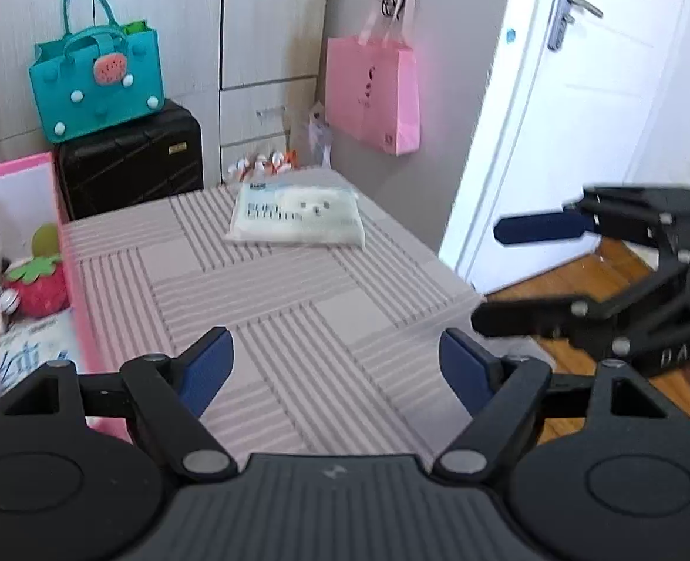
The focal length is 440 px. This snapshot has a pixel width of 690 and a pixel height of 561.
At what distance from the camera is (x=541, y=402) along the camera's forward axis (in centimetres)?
9.0

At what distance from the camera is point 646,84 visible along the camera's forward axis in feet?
3.633

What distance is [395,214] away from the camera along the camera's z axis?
1217 millimetres

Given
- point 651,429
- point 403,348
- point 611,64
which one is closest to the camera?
point 651,429

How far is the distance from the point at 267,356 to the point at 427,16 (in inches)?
35.20

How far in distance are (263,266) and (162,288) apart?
0.099 meters

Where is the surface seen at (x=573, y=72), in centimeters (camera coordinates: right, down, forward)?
(58.1, -50.4, 90.1)

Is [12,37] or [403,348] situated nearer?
[403,348]

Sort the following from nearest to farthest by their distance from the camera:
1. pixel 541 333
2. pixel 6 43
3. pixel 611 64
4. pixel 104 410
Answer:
pixel 104 410 → pixel 541 333 → pixel 6 43 → pixel 611 64

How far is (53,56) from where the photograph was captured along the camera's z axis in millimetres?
689

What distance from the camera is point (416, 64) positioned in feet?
2.975

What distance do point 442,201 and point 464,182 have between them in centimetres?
8.4

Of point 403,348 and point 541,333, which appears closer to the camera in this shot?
point 541,333

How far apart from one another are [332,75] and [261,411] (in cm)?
103.2

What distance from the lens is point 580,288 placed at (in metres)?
1.493

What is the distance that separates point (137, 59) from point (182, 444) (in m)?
0.962

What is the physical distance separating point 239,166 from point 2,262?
3.648ft

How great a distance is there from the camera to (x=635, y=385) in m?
0.077

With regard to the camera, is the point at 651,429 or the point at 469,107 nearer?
the point at 651,429

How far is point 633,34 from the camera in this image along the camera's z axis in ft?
3.010

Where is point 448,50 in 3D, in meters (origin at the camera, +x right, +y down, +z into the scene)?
(0.237, -0.506, 0.864)

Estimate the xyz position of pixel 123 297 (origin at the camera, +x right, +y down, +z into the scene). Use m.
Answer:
(-0.196, 0.019, 0.356)

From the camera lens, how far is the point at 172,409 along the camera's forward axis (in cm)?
7.8
